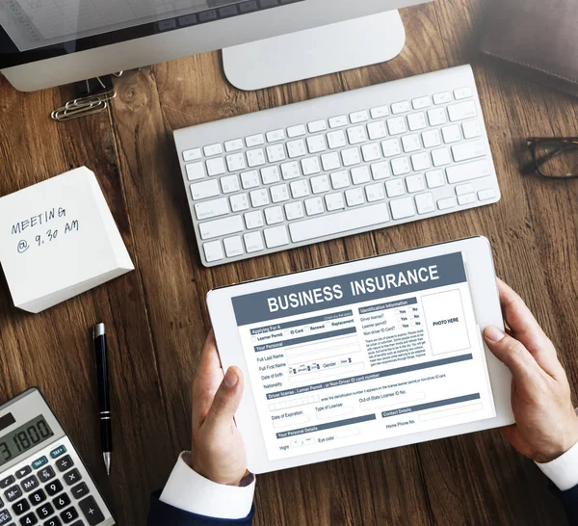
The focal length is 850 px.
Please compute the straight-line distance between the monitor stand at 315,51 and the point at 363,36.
4.9cm

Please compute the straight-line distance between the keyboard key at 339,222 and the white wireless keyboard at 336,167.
5.1cm

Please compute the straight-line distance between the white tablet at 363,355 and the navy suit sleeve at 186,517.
20.6cm

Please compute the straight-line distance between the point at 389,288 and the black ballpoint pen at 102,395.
29.1cm

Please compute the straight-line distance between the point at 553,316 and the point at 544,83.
22.3cm

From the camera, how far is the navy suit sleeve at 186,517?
73.2cm

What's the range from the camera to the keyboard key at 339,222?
79.4cm

